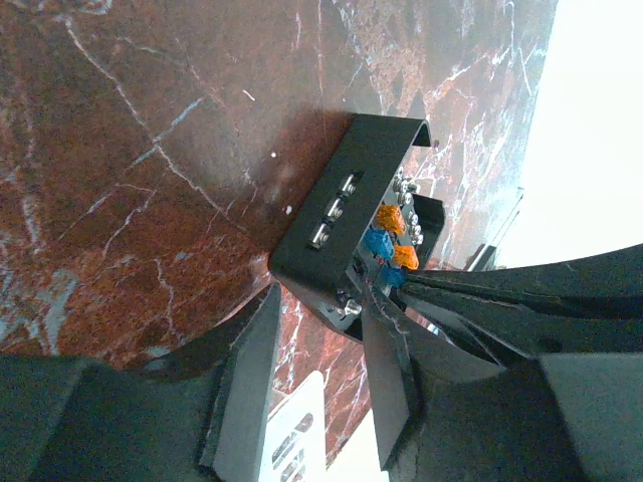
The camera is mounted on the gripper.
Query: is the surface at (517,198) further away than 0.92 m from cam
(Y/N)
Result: N
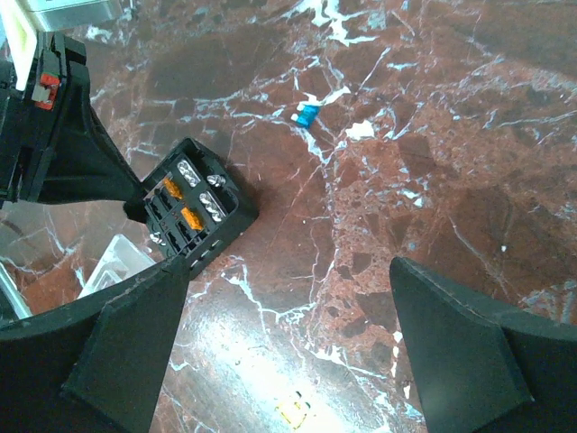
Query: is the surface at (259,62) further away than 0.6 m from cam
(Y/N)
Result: N
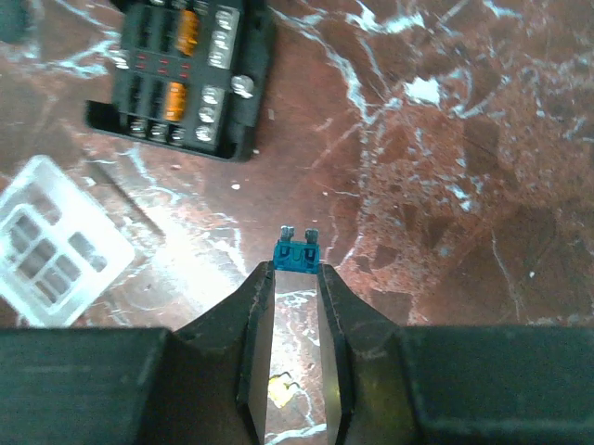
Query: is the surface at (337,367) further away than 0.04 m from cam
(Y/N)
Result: Y
